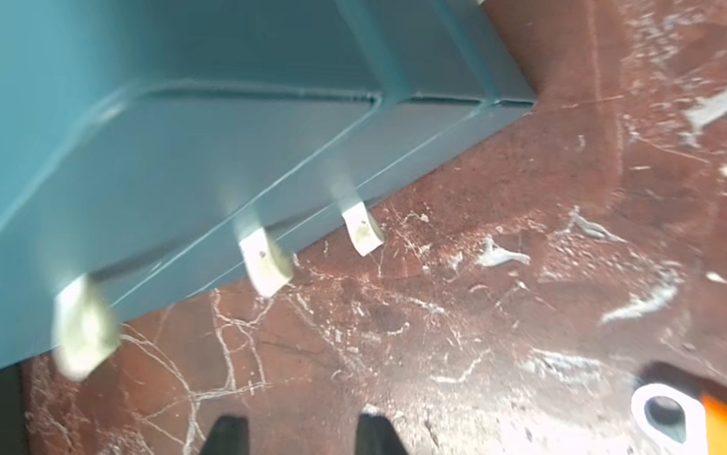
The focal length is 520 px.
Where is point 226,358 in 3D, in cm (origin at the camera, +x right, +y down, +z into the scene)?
(-10.3, 8.8, 39.1)

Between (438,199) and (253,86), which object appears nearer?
(253,86)

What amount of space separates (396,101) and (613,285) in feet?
0.541

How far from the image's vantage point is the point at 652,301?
0.246 metres

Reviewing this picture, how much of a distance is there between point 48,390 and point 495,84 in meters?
0.559

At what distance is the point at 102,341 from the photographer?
0.136 m

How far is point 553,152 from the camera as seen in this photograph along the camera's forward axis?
0.254m

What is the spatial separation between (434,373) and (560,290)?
3.26 inches

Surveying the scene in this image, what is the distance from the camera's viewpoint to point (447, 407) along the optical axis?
1.000 feet

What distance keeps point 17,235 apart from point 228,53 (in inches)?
2.18

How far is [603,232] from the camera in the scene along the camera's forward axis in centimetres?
25.0

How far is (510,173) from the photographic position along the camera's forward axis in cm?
26.5

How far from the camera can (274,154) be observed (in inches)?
4.84

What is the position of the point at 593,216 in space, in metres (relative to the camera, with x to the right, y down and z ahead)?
(0.102, -0.007, 0.250)

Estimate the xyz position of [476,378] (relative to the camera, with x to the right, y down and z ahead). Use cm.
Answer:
(5.6, 7.1, 29.3)

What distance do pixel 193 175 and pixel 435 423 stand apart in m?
0.239

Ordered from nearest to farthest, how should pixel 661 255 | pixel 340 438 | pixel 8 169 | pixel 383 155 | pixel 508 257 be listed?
1. pixel 8 169
2. pixel 383 155
3. pixel 661 255
4. pixel 508 257
5. pixel 340 438

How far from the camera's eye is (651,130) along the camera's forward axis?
9.16 inches

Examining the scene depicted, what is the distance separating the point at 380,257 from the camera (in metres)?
0.310

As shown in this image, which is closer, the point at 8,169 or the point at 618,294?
the point at 8,169

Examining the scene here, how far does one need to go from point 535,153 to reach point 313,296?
6.29 inches

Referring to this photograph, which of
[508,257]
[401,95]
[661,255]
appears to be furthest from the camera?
[508,257]

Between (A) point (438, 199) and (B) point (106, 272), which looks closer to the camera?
(B) point (106, 272)
